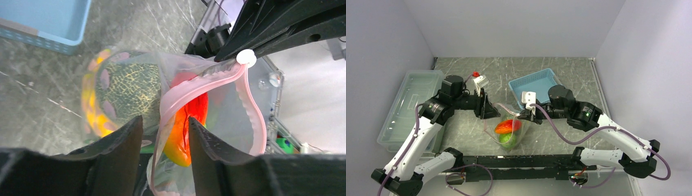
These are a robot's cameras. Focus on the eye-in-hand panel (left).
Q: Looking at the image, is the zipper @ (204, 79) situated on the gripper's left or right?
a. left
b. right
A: b
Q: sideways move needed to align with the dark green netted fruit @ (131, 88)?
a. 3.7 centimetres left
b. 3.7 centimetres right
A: a
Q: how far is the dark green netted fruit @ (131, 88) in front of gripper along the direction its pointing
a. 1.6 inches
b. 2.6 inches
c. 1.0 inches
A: a
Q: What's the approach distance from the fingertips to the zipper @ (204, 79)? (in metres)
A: 0.018 metres.
